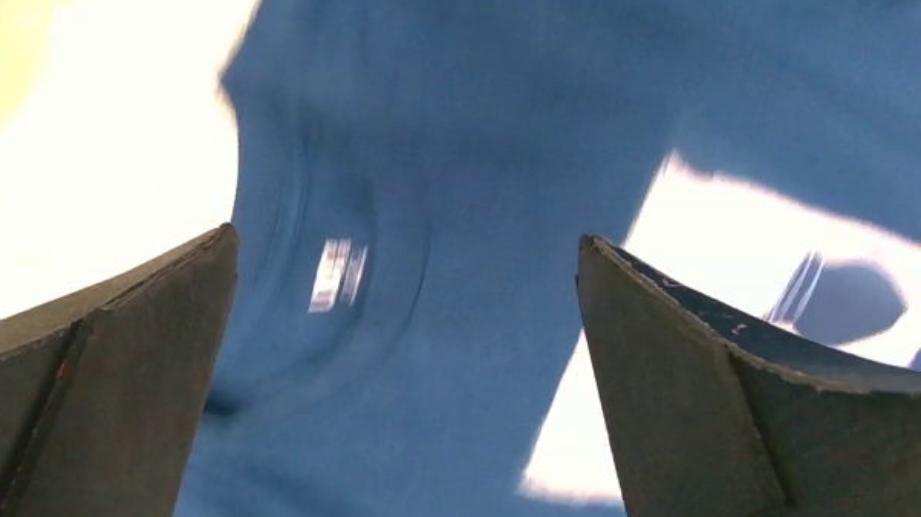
The gripper tips — how far from the blue t-shirt @ (534,0) (centimetres)? Round it. Spell it out.
Answer:
Twelve centimetres.
